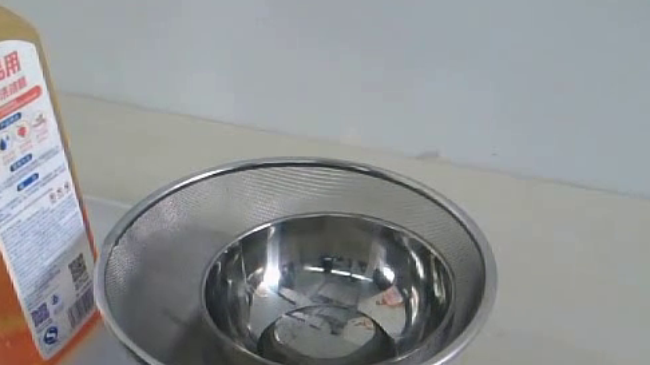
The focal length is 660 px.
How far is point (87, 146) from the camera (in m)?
0.652
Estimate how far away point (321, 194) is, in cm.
46.1
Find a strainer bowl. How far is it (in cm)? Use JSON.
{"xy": [165, 270], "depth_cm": 41.1}
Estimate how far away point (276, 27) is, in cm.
60.7
